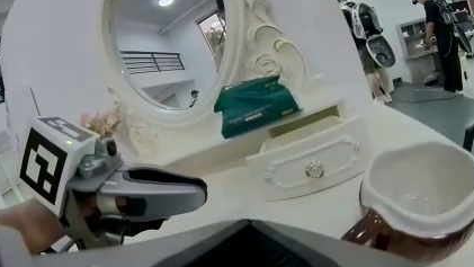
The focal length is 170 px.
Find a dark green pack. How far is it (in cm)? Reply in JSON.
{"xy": [251, 107], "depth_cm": 29.4}
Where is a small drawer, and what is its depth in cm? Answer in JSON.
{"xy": [315, 165], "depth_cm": 19.6}
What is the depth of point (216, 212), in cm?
28.1
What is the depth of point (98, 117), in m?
0.483
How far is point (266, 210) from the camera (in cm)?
23.6
